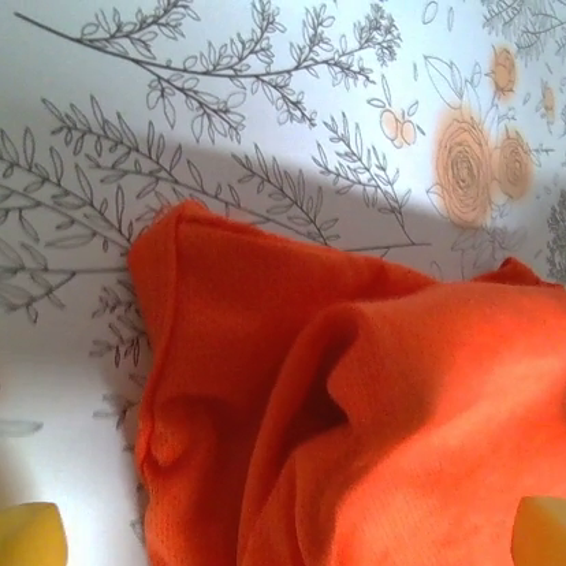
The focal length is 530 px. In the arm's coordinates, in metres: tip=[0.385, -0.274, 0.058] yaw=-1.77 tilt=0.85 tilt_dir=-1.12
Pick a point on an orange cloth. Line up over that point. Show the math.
Orange cloth: at (347, 468)
Going straight down, the gripper lands at: (194, 489)
Offset right in the image ≈ 0.013 m
Offset up in the image ≈ 0.008 m
Image right, in the arm's axes = (cos(yaw), sin(yaw)) = (cos(-1.77), sin(-1.77)) = (-0.198, -0.980)
Image up, in the arm's axes = (-sin(yaw), cos(yaw)) = (0.980, -0.198)
Move = offset right · image right + offset up · image up = 0.013 · (-0.198, -0.980) + 0.008 · (0.980, -0.198) = (0.005, -0.014) m
New position = tip + move = (0.385, -0.274) + (0.005, -0.014) = (0.390, -0.288) m
Length of the move = √(0.005² + (-0.014)²) = 0.015 m
Lined up already (within 0.02 m)? 0.015 < 0.02, so yes
